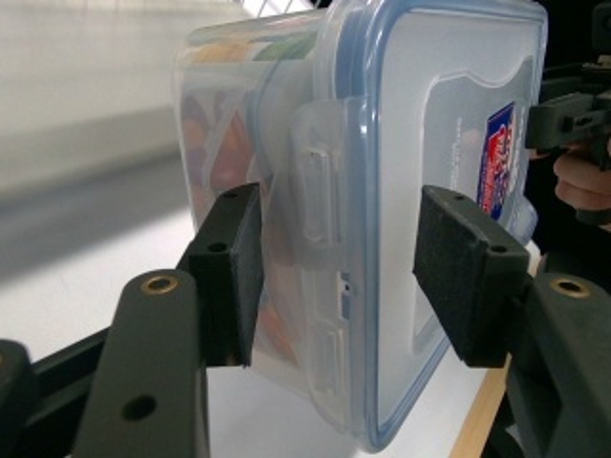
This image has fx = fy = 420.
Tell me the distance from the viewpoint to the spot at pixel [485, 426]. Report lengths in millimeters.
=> 300 millimeters.
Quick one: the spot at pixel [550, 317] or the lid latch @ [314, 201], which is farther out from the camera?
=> The lid latch @ [314, 201].
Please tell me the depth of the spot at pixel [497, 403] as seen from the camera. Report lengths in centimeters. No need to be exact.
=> 32 centimeters.
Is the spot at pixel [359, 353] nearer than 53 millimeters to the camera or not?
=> No.
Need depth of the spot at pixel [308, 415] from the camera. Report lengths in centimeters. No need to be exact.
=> 23 centimeters.
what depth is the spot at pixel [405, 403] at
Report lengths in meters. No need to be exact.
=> 0.16 meters.
